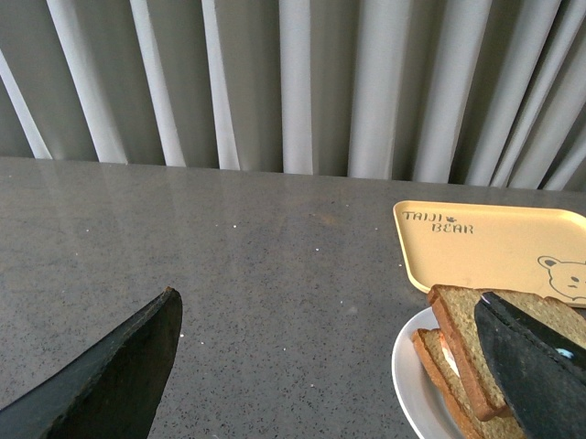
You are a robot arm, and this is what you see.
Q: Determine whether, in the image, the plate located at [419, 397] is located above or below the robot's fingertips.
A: below
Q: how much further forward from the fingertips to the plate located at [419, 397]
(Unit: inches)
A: 4.5
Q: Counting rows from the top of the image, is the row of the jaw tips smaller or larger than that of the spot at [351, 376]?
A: smaller
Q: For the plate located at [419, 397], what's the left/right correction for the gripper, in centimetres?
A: right 9.8
